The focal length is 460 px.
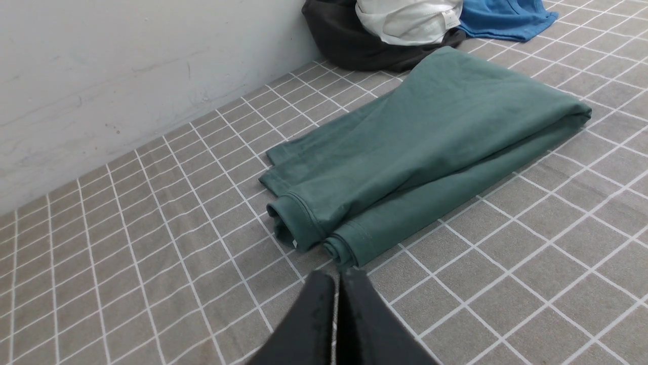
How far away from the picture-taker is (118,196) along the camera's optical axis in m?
0.64

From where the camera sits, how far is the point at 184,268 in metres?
0.50

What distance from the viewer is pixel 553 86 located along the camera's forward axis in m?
0.56

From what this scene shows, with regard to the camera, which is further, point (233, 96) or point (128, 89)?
point (233, 96)

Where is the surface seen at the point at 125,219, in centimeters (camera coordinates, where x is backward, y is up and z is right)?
(-59.6, -4.1, -26.1)

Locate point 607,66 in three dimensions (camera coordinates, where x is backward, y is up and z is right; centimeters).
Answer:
(-56.1, 14.9, 34.4)

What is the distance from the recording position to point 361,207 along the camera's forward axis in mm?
438

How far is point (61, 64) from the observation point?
620mm

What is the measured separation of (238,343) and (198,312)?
6.3 cm

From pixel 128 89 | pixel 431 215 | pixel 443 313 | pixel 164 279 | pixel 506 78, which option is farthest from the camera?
pixel 128 89

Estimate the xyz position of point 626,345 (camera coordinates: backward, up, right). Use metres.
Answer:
(-0.319, -0.110, 0.209)

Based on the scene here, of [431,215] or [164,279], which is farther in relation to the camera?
[164,279]

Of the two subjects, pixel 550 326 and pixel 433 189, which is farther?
pixel 433 189

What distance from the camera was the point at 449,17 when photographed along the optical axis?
2.198ft

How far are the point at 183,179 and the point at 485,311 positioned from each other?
432 millimetres

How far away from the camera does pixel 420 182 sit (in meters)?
0.45

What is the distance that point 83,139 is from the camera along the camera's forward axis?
68.9 centimetres

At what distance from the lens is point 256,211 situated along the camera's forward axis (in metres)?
0.54

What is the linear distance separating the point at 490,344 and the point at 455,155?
18.8 cm

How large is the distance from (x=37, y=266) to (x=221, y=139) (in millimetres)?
287

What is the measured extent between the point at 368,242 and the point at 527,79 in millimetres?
283

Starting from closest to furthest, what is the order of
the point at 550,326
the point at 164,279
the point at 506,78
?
the point at 550,326 < the point at 164,279 < the point at 506,78

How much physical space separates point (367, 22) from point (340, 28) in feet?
0.16
